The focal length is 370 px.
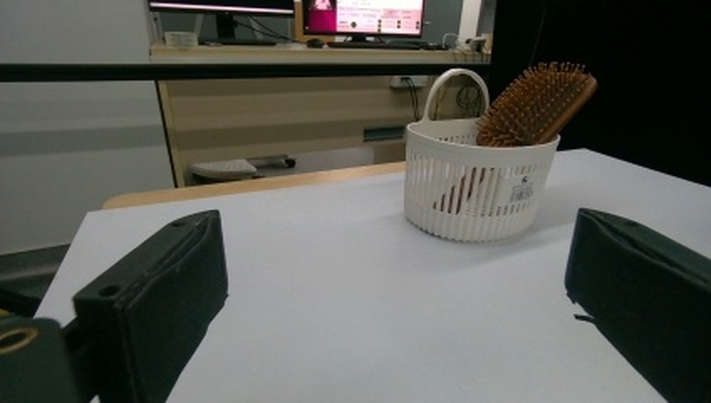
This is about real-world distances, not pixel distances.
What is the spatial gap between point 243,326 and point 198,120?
1.285 m

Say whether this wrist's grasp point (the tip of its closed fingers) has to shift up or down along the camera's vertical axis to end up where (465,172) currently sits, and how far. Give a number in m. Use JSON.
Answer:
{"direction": "up", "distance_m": 0.035}

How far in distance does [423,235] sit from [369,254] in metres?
0.069

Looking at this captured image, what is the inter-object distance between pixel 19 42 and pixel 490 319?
1.422 metres

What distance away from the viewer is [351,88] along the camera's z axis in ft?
5.132

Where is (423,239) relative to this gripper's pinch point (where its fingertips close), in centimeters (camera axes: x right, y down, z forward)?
(5.9, 3.1, 25.8)

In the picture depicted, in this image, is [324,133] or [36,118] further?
[324,133]

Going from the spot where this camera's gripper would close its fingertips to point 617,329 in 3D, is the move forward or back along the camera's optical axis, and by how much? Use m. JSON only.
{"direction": "back", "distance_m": 0.037}

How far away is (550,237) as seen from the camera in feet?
1.251

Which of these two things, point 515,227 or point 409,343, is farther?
point 515,227

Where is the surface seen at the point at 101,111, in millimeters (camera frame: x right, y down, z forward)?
(-848, -299, 1203)

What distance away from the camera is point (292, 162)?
2.305m

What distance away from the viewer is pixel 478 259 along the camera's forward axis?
34.0 cm

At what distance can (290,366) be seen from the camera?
22.4 cm

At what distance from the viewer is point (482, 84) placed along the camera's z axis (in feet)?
1.369

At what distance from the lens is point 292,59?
1385 mm

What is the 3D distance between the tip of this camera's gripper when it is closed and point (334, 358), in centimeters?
15.1

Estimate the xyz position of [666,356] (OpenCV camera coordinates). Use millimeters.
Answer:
(57, 29, 67)

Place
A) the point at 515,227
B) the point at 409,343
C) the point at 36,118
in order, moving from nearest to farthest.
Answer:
the point at 409,343 → the point at 515,227 → the point at 36,118

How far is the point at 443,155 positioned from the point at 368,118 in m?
1.365

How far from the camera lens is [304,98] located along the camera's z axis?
1500 millimetres

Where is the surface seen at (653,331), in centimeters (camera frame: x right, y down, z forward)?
(5.6, 2.5, 6.9)

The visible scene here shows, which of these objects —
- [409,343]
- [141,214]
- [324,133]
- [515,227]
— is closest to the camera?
[409,343]

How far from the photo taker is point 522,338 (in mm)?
251

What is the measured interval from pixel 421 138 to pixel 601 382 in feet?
0.755

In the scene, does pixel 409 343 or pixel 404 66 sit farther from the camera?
pixel 404 66

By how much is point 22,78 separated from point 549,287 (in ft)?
3.830
